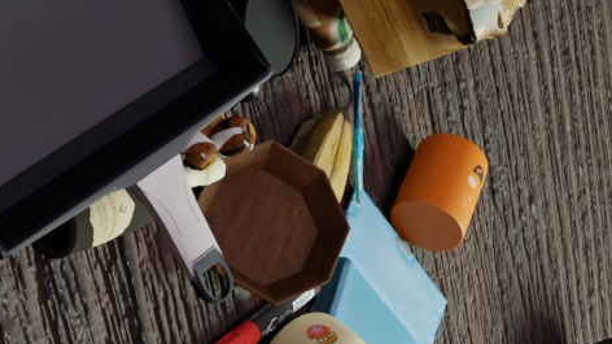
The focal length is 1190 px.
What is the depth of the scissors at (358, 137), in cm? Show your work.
Opposite edges: (359, 72), (358, 201)
True size parallel to the image plane ~ 11.9 cm
Apparent size = sqrt((359 - 358)**2 + (201 - 72)**2) = 129 px
Distance = focal length * true size / apparent size = 1190 * 11.9 / 129 = 109.8 cm
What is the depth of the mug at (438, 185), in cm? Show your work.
Opposite edges: (463, 137), (417, 248)
True size parallel to the image plane ~ 12.4 cm
Apparent size = sqrt((463 - 417)**2 + (248 - 137)**2) = 120 px
Distance = focal length * true size / apparent size = 1190 * 12.4 / 120 = 123.0 cm
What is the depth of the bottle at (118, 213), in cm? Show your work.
Opposite edges: (34, 249), (225, 170)
True size parallel to the image plane ~ 14.6 cm
Apparent size = sqrt((225 - 34)**2 + (249 - 170)**2) = 207 px
Distance = focal length * true size / apparent size = 1190 * 14.6 / 207 = 83.9 cm
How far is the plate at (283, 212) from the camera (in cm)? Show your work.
Opposite edges: (246, 151), (310, 290)
True size parallel to the image plane ~ 12.2 cm
Apparent size = sqrt((310 - 246)**2 + (290 - 151)**2) = 153 px
Distance = focal length * true size / apparent size = 1190 * 12.2 / 153 = 94.9 cm
